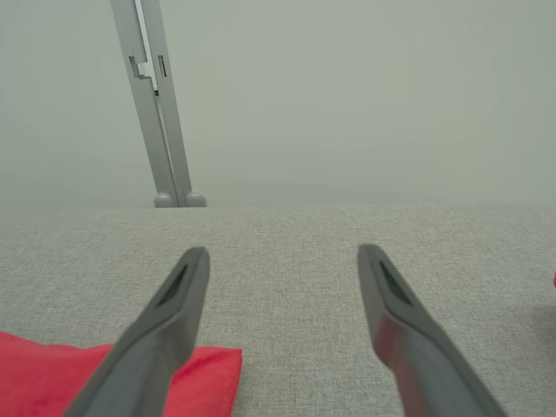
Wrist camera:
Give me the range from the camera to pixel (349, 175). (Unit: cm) Maybe 74.7 cm.
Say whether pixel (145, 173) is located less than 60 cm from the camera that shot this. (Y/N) N.
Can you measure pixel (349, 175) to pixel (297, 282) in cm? Looks like 48.1 cm.
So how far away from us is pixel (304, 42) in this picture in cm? 63.5 cm, roughly.
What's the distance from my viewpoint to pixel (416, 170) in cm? Roughly 74.1 cm from the viewpoint.
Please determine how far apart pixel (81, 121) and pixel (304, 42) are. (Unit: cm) Roughly 43.7 cm.
